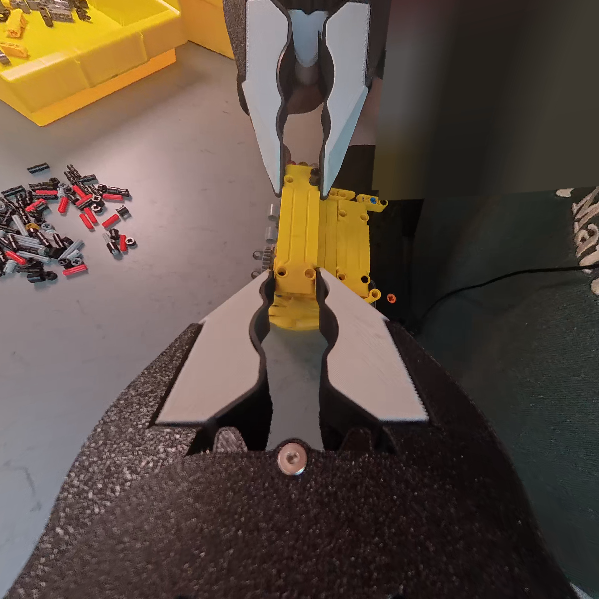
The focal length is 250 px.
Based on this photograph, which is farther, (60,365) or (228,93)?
(228,93)

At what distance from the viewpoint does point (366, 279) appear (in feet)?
0.556

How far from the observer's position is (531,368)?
0.158 metres

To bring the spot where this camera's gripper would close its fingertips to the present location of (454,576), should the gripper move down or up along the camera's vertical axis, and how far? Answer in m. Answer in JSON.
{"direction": "down", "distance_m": 0.057}

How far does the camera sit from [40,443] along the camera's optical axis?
169 millimetres

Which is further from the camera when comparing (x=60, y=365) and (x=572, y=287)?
(x=60, y=365)

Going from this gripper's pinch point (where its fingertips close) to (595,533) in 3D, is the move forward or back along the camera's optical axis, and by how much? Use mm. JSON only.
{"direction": "back", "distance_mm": 27}

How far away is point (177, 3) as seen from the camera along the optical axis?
0.278 meters

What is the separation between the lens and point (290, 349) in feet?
0.738

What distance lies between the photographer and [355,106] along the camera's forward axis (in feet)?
0.483

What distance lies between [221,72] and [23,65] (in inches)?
8.31

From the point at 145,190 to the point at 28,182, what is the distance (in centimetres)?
9.8

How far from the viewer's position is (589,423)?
0.427 feet

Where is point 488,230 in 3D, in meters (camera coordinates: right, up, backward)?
(0.145, 0.053, -0.193)

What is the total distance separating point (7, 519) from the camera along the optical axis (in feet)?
0.504

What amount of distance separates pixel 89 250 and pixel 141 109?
0.189 m

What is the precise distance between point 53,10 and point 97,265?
13.64 inches

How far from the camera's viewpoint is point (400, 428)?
0.062 m

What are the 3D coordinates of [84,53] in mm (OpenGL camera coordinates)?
(-201, 229, -234)

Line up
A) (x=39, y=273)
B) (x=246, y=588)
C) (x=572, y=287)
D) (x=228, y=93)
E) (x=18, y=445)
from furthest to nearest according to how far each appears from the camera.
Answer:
(x=228, y=93), (x=39, y=273), (x=18, y=445), (x=572, y=287), (x=246, y=588)

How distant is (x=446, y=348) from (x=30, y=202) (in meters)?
0.391

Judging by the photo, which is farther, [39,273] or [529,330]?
[39,273]

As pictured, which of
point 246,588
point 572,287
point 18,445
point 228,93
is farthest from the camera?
point 228,93

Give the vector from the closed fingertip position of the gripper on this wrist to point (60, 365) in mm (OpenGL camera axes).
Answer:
(-178, -64, -35)

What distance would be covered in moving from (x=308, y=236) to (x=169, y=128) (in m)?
0.260

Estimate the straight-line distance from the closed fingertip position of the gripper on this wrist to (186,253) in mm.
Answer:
140

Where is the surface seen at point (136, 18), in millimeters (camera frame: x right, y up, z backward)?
(-202, 349, -312)
